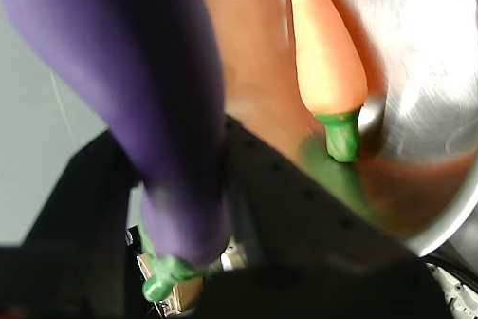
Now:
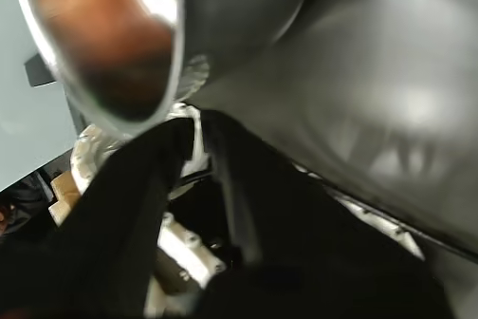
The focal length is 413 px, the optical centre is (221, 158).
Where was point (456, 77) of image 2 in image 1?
out of view
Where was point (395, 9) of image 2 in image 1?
out of view
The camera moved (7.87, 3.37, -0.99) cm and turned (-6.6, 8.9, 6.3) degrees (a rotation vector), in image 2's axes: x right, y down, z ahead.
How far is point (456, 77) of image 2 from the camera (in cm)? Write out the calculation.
Match in image 1: out of view, so can't triangulate
Depth ≈ 16.2 cm
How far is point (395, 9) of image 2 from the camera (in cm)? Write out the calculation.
Match in image 1: out of view, so can't triangulate
Depth ≈ 17.1 cm
